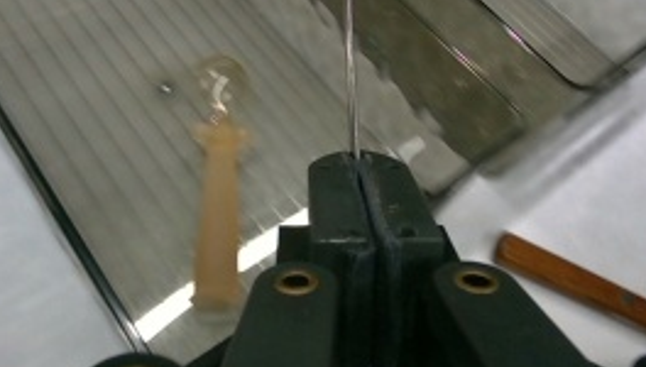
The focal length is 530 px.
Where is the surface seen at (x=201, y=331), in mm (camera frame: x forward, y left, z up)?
(207, 47, -57)

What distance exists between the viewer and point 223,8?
29.4 centimetres

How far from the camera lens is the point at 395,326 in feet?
0.254

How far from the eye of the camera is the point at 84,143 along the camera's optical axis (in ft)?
0.769

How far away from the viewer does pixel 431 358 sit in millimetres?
76

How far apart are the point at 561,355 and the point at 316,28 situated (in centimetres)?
23.5

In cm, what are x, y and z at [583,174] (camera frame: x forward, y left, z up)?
(29.3, -14.2, 0.5)

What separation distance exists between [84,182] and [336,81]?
132mm

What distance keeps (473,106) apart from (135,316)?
0.156m

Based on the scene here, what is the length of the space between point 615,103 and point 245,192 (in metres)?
0.238

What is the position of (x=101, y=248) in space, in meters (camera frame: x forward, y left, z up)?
(0.214, 0.090, -0.026)

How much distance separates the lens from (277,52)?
286mm

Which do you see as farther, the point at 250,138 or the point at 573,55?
the point at 573,55

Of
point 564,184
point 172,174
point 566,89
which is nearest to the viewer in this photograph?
point 566,89

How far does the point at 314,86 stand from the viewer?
280 mm

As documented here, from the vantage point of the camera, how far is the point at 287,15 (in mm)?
281

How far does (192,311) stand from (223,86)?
115 mm

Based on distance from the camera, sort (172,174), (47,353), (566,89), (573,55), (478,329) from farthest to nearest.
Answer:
(573,55), (172,174), (566,89), (47,353), (478,329)

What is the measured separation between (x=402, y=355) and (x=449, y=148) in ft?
0.552

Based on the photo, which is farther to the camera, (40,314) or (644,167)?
(644,167)

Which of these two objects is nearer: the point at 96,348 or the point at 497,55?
the point at 96,348

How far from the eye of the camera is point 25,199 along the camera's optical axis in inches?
8.58

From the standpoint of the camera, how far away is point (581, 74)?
332 mm
